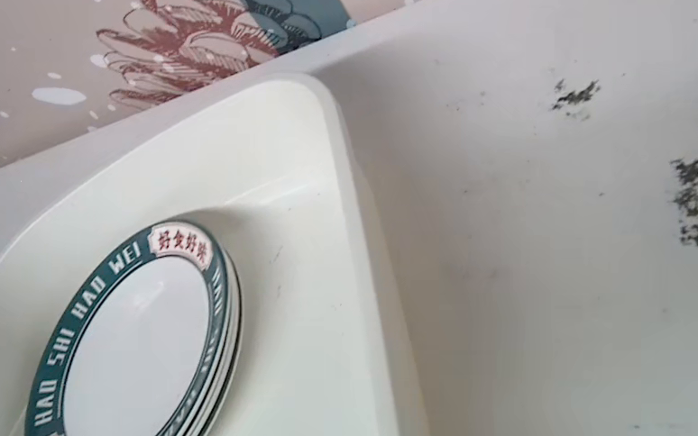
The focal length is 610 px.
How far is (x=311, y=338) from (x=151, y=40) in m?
0.360

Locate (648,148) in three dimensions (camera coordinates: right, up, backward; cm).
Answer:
(16.2, 3.7, -32.5)

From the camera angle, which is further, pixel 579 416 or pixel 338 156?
pixel 338 156

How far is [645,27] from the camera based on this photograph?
35.9 centimetres

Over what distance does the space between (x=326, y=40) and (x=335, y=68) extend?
3.8 centimetres

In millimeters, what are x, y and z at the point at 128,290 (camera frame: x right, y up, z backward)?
(-167, -49, -473)

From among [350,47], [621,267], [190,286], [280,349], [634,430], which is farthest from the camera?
[350,47]

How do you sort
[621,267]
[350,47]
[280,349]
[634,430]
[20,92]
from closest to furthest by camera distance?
[634,430] < [621,267] < [280,349] < [350,47] < [20,92]

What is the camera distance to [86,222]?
0.479 meters

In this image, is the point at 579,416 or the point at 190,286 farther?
the point at 190,286

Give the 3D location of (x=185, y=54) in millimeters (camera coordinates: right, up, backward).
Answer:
(-166, 158, -603)

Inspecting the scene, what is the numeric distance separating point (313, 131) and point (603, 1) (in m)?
0.207

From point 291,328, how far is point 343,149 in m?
0.135

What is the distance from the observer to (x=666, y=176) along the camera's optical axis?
31.2 cm

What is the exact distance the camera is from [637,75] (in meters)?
0.348

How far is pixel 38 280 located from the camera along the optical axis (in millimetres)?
497

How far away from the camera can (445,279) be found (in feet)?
1.165

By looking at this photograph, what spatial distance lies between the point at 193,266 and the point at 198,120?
0.098 metres

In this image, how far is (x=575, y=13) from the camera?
1.292ft

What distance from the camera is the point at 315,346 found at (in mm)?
384

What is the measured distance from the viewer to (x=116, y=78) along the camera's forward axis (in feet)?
2.119

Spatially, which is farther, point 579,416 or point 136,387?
point 136,387

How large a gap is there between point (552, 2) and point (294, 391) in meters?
0.296
